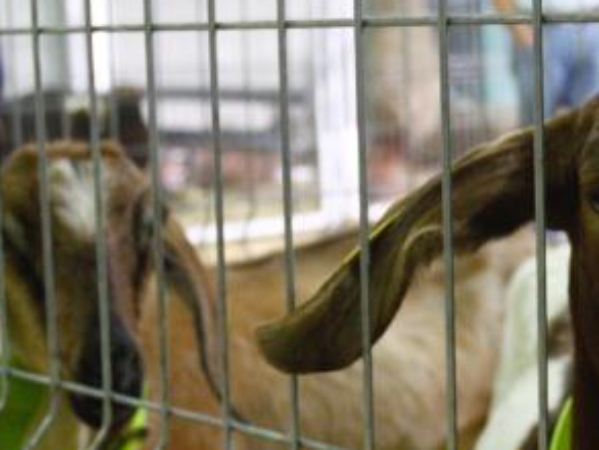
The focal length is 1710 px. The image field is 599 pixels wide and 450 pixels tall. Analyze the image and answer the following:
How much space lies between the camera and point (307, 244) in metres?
4.18

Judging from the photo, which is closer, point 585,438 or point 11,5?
point 585,438

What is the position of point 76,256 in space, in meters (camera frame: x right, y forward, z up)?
(-0.37, 2.92, -0.05)

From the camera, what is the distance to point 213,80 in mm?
1852

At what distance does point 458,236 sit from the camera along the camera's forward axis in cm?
182

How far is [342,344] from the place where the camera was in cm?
174

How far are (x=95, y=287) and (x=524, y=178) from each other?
118 centimetres

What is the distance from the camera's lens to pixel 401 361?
4.07 meters

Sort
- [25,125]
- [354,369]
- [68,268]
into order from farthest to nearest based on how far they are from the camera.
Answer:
[25,125] → [354,369] → [68,268]

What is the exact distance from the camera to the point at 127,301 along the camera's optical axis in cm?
289

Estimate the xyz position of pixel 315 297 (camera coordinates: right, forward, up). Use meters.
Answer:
(0.02, 1.74, -0.07)

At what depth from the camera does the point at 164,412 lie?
1934 millimetres

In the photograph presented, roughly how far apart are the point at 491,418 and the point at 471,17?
219 cm

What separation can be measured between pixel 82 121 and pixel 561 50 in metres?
2.68

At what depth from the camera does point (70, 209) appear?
2.99m

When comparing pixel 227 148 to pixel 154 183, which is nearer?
pixel 154 183

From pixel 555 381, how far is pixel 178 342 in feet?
2.72

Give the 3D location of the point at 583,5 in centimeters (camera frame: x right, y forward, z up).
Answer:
(119, 711, 92)

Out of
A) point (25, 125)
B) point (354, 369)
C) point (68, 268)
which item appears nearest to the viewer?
point (68, 268)

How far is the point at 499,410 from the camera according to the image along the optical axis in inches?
139

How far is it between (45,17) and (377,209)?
2989 mm

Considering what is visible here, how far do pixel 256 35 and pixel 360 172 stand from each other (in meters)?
7.70

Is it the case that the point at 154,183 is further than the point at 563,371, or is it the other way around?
the point at 563,371
